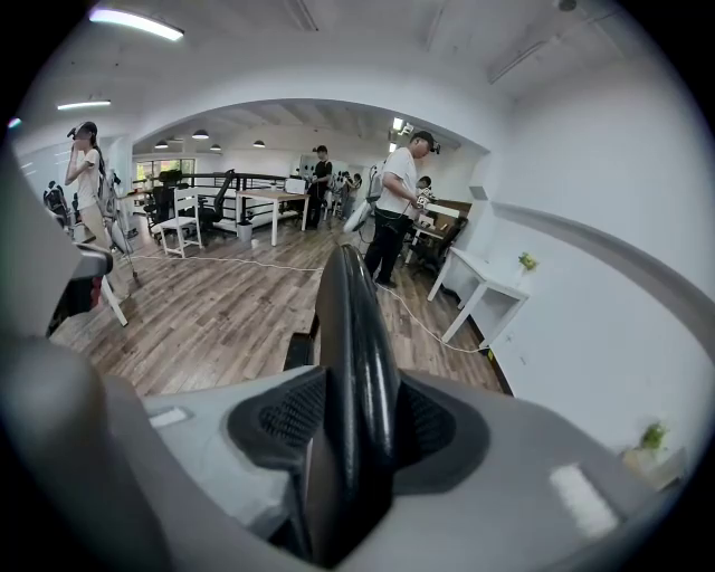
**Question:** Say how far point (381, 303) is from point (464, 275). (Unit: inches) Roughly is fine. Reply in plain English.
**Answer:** The distance from point (381, 303) to point (464, 275) is 60 inches.

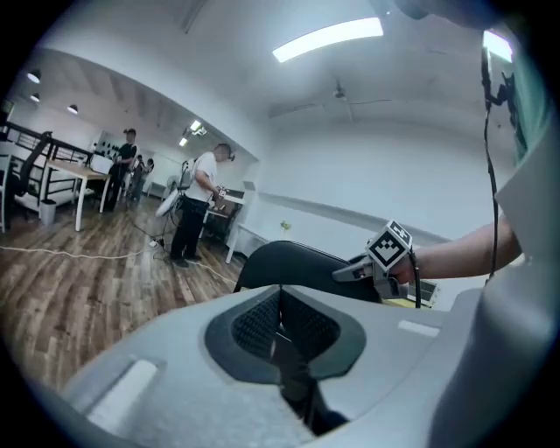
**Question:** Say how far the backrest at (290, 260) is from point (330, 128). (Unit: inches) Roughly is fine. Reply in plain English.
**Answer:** The distance from the backrest at (290, 260) to point (330, 128) is 110 inches.

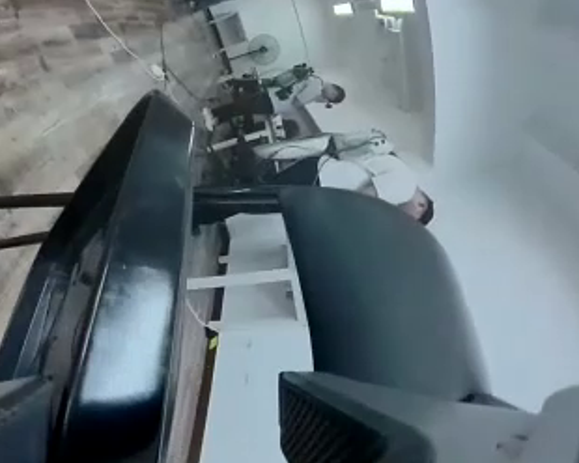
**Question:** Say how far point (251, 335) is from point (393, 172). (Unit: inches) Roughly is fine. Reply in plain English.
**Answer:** The distance from point (251, 335) to point (393, 172) is 58 inches.

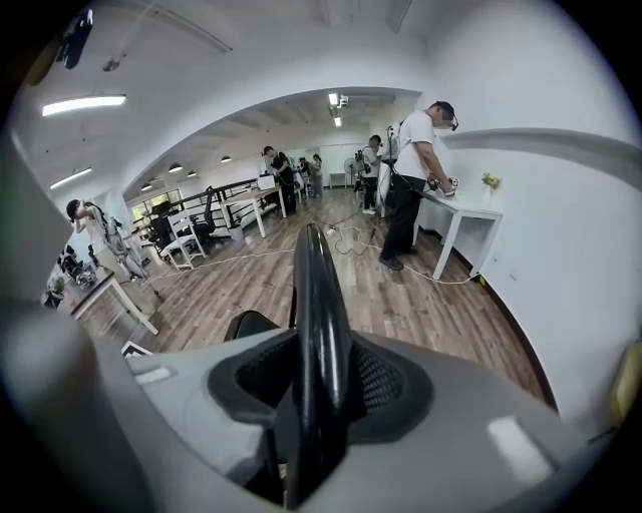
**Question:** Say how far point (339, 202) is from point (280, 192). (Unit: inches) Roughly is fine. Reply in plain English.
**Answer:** The distance from point (339, 202) to point (280, 192) is 78 inches.

